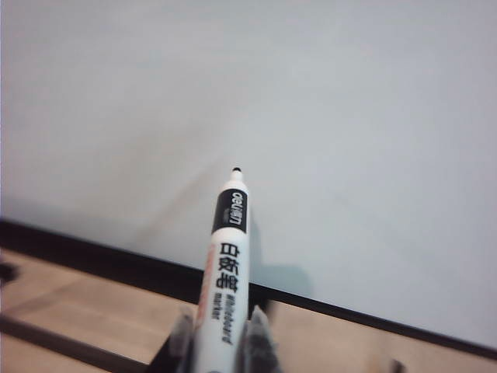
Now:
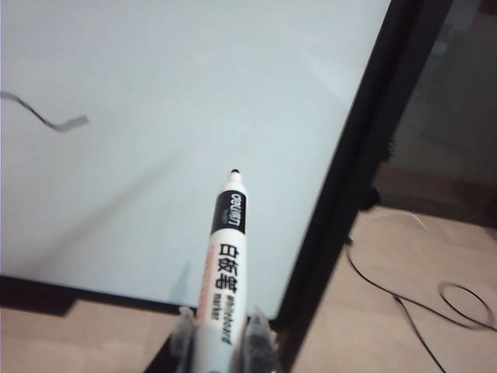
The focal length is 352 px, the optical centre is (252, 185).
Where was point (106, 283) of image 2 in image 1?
[293, 288]
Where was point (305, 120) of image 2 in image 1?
out of view
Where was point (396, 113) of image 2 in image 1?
out of view
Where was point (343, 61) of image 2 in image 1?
out of view
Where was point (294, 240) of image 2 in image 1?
out of view
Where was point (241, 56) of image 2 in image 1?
out of view
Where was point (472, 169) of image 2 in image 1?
out of view
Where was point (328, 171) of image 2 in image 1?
out of view
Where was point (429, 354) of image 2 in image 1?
out of view
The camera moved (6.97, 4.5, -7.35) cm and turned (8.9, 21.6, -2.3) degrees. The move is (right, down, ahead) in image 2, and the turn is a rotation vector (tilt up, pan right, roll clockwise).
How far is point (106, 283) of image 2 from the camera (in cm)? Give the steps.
Match in image 1: (293, 288)
Lens distortion: small
Without the rotation = (293, 288) rotated by (-8.9, -21.6, 2.3) degrees = (150, 355)
Parallax in y = 355 − 283 = 72 px
Pixels from centre = 355 − 185 = 170 px
Depth = (focal length × move down − pixels from centre × move ahead) ÷ parallax = (352 × 4.5 − 170 × (-7.35)) ÷ 72 = (1584 − (-1249.5)) ÷ 72 = 2833.5 ÷ 72 = 39.4 cm
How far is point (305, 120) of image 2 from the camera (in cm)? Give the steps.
Match in image 1: out of view, so can't triangulate
Depth by eye ≈ 30.0 cm
